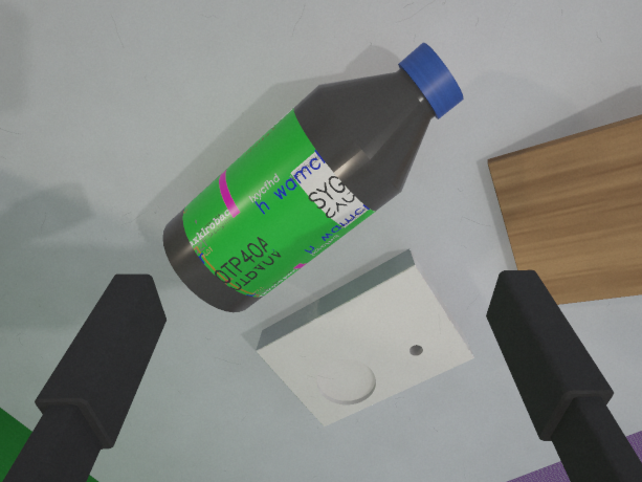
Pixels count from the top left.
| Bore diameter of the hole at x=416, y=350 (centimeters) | 0.8 cm |
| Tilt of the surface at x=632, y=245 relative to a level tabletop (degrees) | 19° |
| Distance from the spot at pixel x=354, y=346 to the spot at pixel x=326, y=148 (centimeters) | 13.4 cm |
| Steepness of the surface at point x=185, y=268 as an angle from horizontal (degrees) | 20° |
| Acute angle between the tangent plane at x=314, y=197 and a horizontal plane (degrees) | 2° |
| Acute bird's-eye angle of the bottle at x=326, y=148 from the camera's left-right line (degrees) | 41° |
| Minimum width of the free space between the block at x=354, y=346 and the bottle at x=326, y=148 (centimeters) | 3.4 cm |
